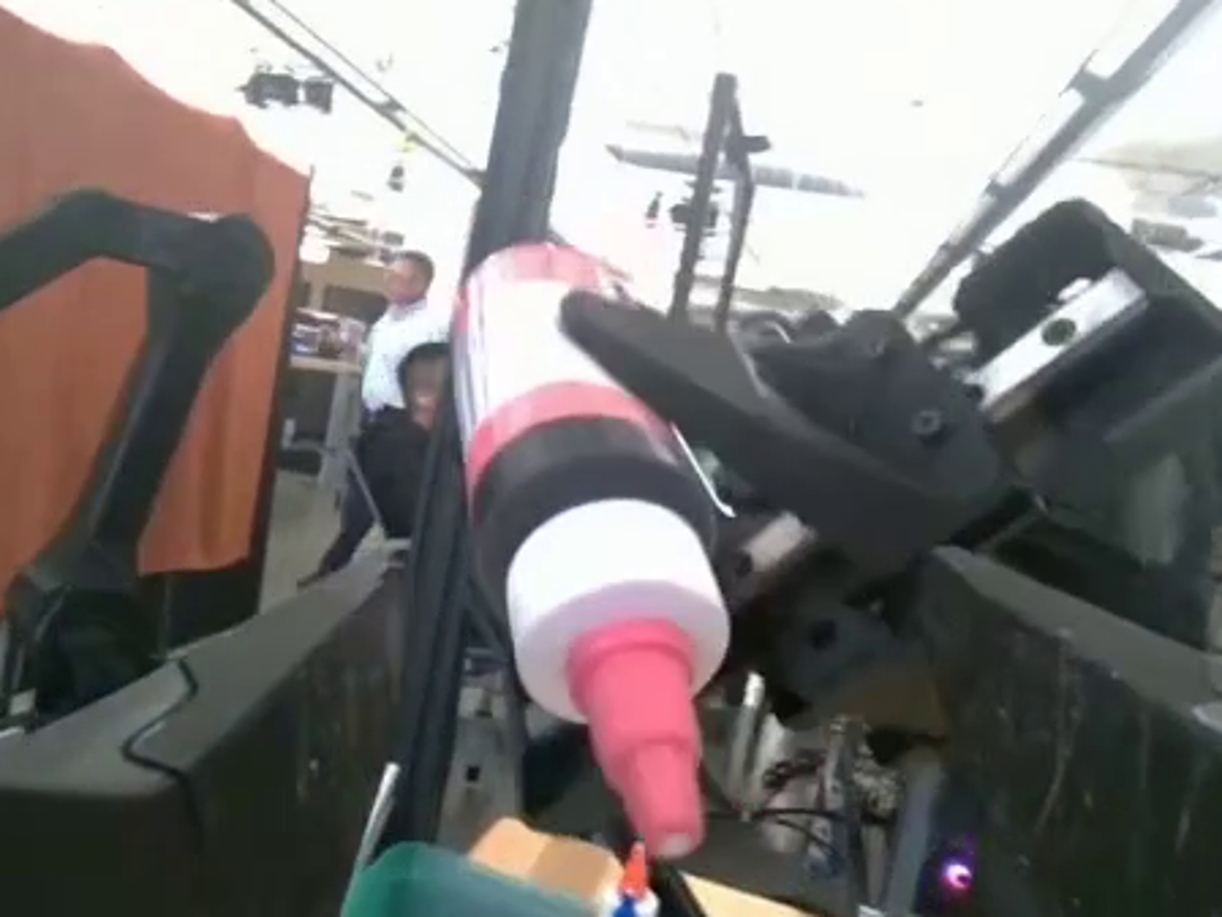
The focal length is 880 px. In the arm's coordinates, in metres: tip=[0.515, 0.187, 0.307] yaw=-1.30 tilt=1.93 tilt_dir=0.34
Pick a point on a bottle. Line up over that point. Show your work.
Bottle: pixel (591, 510)
Spot straight below the gripper: (681, 594)
Error right in the picture ≈ -0.012 m
Error up in the picture ≈ 0.004 m
Picture right, in the arm's axes = (cos(yaw), sin(yaw)) = (cos(-1.30), sin(-1.30)) = (0.267, -0.964)
Picture up, in the arm's axes = (-sin(yaw), cos(yaw)) = (0.964, 0.267)
Move = error right * picture right + error up * picture up = -0.012 * (0.267, -0.964) + 0.004 * (0.964, 0.267) = (0.001, 0.013) m
New position = tip + move = (0.515, 0.187) + (0.001, 0.013) = (0.516, 0.200) m
Length of the move = sqrt(0.001^2 + 0.013^2) = 0.013 m
Lined up to begin with (within 0.02 m)? 0.013 < 0.02, so yes
